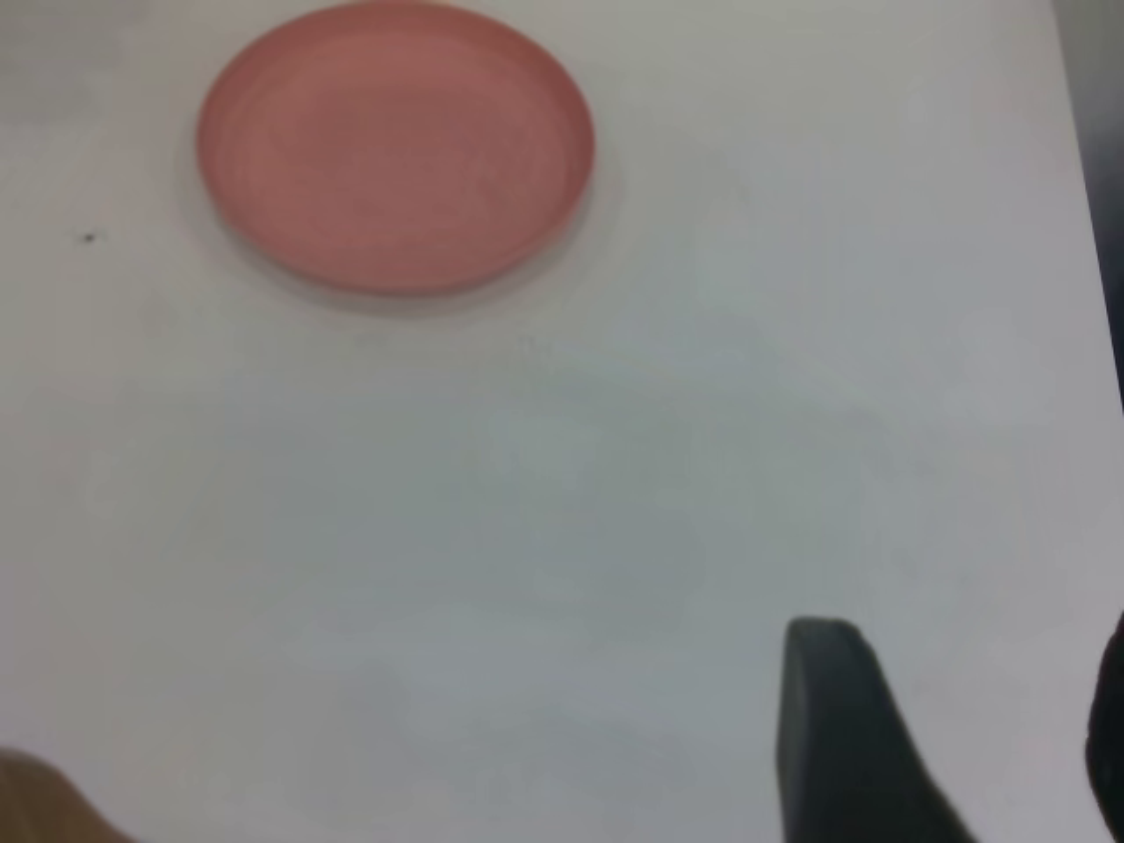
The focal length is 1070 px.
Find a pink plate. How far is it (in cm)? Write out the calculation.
Position in the image: (396, 148)
Endpoints: (201, 123), (589, 172)
Apparent size = sqrt((589 - 201)^2 + (172 - 123)^2) = 391 px
Actual size: about 20.2 cm
Distance = focal length * actual size / apparent size = 1070 * 20.2 / 391 = 55.3 cm
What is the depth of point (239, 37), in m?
0.61
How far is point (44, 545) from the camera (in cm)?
44.7
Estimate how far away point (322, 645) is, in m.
0.43
